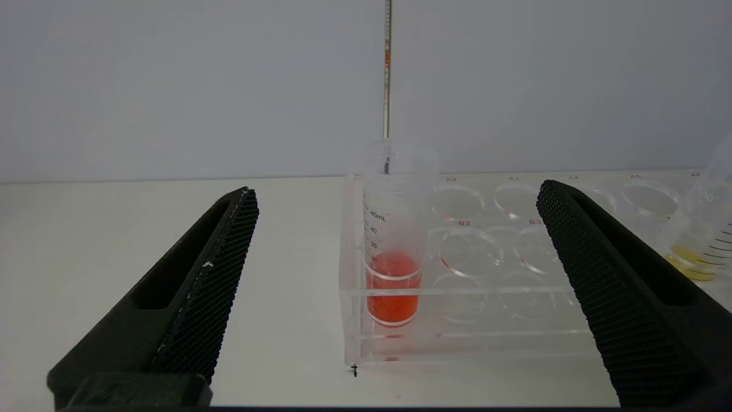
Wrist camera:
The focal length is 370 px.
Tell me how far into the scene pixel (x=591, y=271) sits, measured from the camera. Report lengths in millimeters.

95 millimeters

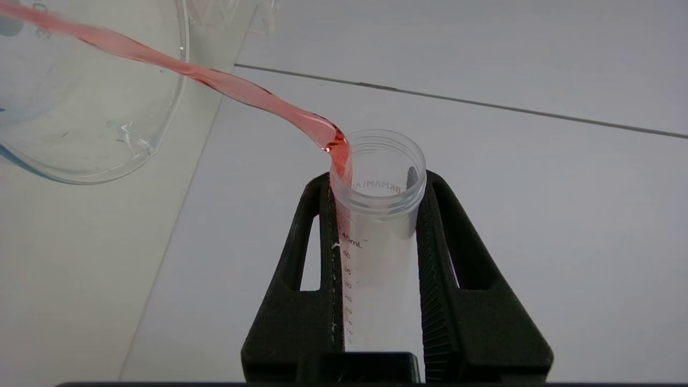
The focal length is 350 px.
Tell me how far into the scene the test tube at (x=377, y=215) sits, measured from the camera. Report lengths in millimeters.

145 millimeters

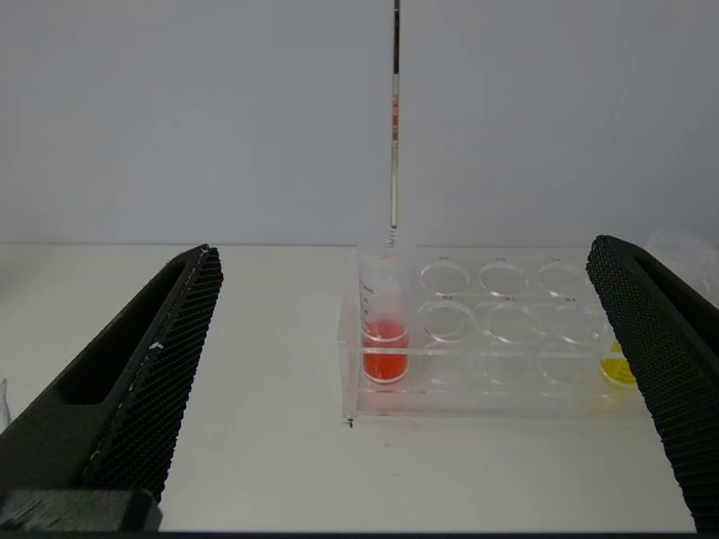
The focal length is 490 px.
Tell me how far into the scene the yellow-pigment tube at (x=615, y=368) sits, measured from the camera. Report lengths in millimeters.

285 millimeters

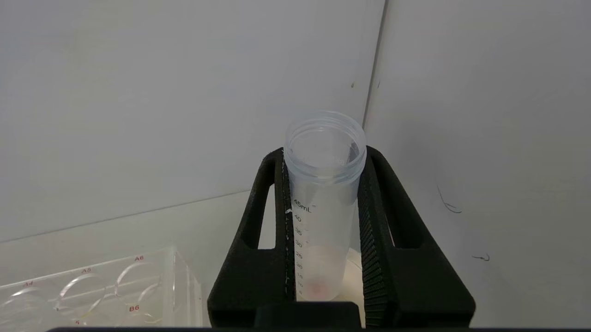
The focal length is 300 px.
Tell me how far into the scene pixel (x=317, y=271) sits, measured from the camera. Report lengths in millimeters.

191 millimeters

